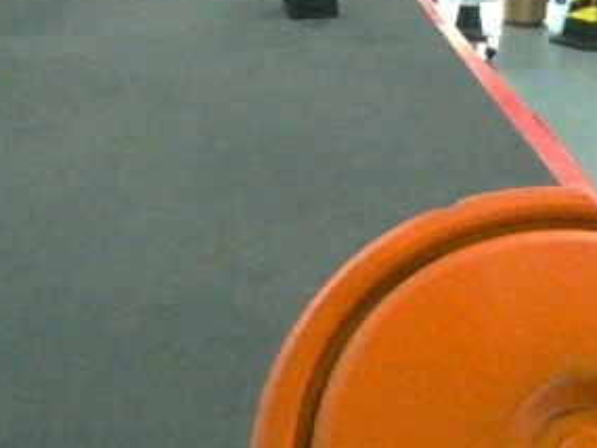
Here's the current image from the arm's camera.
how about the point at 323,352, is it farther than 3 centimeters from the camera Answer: Yes.
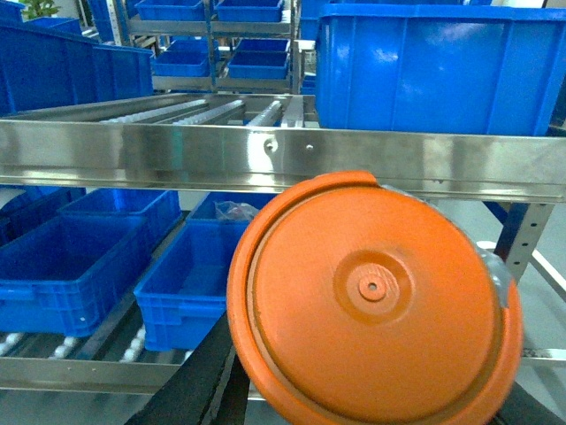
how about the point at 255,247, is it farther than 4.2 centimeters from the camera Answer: Yes.
